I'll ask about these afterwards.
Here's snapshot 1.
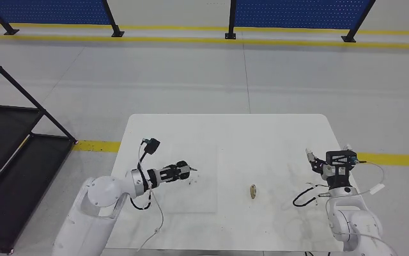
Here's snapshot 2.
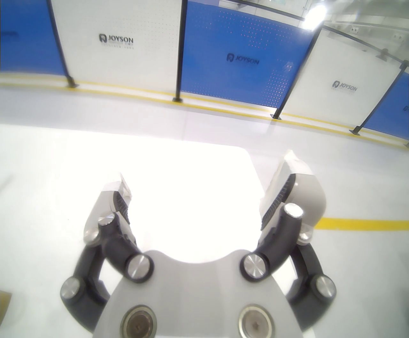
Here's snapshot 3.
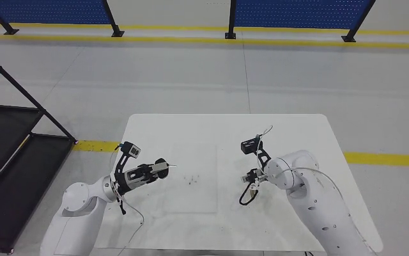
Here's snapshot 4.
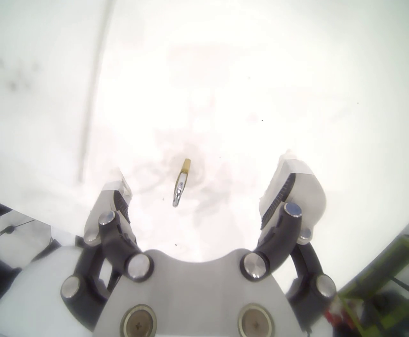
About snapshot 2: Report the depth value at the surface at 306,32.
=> 156 cm
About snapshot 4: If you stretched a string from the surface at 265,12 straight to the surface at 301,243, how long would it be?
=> 21 cm
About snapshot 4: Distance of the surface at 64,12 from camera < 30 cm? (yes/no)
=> yes
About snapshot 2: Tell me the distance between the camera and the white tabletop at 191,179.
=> 37 cm
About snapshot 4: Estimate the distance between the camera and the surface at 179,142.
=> 20 cm
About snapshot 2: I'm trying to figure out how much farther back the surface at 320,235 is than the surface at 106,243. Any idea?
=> 99 cm
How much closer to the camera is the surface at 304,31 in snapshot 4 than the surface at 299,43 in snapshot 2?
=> 148 cm
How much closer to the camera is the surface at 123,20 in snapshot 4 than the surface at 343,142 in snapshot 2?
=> 192 cm
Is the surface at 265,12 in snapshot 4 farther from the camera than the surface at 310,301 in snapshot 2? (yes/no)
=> yes
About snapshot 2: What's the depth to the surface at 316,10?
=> 142 cm
